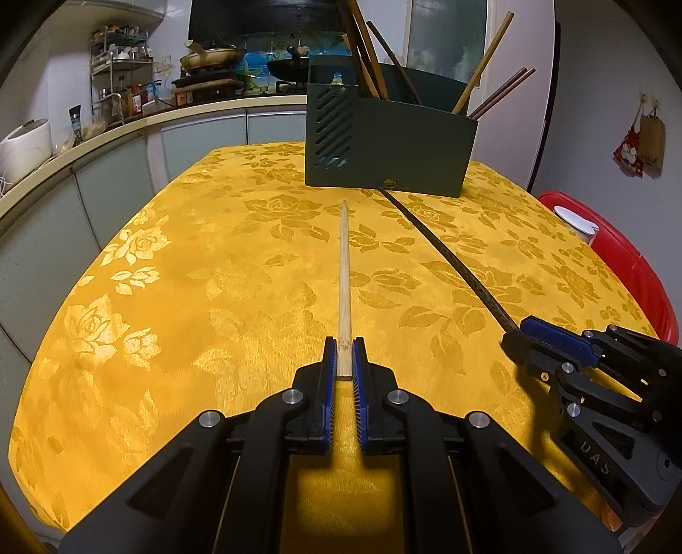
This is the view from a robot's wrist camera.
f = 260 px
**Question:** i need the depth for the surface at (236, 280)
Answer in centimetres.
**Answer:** Estimated at 16.7 centimetres.

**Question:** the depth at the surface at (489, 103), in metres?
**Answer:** Approximately 0.233 metres.

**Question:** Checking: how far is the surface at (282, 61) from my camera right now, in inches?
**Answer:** It's 29.8 inches away.

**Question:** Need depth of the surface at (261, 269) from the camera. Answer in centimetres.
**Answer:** 17.7 centimetres, roughly.

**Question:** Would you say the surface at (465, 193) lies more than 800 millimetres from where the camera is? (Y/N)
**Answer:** N

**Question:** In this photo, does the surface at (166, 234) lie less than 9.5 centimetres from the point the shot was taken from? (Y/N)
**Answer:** N

